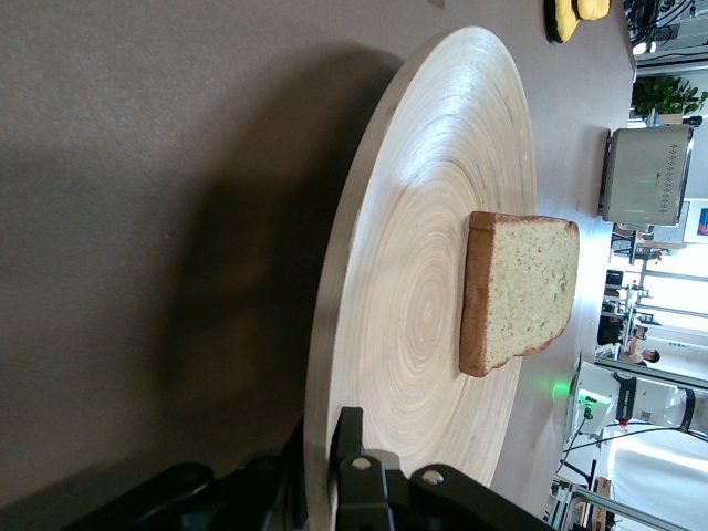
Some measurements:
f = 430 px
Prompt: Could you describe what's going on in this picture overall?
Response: The view is turned on its side and shows a piece of bread on a round wooden plate, with the black gripper reaching in from the edge. The plate rests on a grey-brown tabletop. Behind it are a silvery box-shaped appliance, a white robot arm with a green light, a leafy plant and a person in the background.

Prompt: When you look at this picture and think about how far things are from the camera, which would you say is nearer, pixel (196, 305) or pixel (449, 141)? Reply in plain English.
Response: Pixel (196, 305) and pixel (449, 141) differ in depth, and the closer of them is pixel (196, 305).

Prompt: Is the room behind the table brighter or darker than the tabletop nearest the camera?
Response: Brighter

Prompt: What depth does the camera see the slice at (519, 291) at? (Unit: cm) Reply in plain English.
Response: The picture puts the slice at (519, 291) at a depth of 31.3 centimeters.

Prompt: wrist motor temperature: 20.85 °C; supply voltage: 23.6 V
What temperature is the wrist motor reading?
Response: 20.85 °C

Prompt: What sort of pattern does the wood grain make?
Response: Concentric rings

